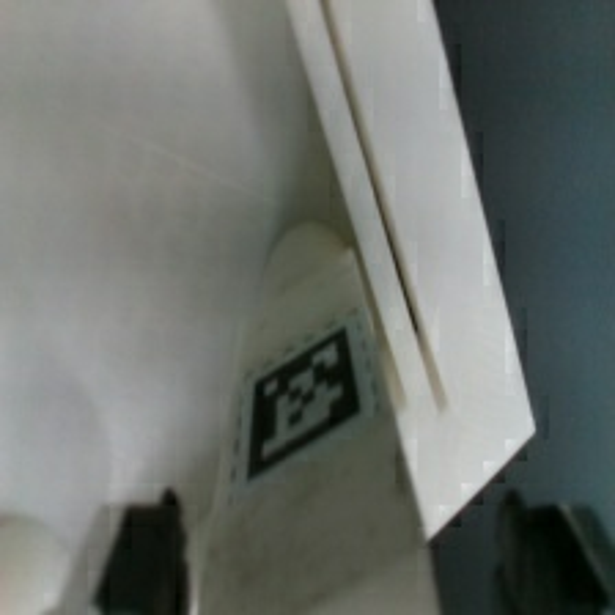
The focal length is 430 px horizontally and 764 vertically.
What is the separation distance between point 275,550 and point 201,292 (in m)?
0.083

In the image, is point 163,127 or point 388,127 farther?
point 163,127

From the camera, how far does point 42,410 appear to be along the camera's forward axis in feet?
0.460

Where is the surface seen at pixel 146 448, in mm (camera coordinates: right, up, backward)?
(-55, -28, -145)

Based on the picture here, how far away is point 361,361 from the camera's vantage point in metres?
0.080

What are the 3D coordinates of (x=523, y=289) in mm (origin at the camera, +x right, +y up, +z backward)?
(71, 2, -146)

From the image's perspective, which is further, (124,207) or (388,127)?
(124,207)

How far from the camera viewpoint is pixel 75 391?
0.140 meters

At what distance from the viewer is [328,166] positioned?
13.1 cm

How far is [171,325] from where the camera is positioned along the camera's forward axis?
0.451 feet

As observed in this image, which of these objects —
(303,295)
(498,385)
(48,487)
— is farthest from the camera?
(48,487)

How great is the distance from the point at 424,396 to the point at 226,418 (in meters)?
0.066

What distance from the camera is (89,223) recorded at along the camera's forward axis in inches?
5.10

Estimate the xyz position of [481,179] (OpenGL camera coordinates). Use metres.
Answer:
(0.054, 0.022, -0.137)

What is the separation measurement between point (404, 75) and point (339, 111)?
0.62 inches

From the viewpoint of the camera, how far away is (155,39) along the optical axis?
0.120 m

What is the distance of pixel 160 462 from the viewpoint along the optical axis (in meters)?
0.147

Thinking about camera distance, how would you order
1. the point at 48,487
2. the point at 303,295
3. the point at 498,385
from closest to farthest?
the point at 303,295, the point at 498,385, the point at 48,487

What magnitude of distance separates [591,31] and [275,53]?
9.5 cm

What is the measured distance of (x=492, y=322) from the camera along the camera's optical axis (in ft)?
0.375

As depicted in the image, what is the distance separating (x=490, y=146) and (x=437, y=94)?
4.3 centimetres

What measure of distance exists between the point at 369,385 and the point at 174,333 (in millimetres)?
83

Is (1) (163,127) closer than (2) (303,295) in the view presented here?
No
